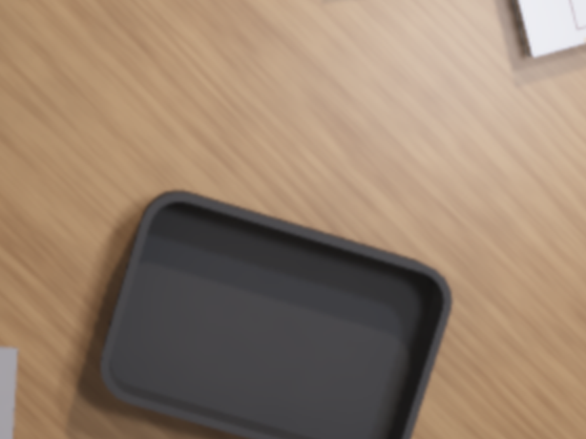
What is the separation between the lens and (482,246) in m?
1.387

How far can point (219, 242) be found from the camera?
1.366 m

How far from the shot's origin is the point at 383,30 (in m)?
1.371

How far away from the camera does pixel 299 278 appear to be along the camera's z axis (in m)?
1.373

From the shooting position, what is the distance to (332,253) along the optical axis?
4.508 feet
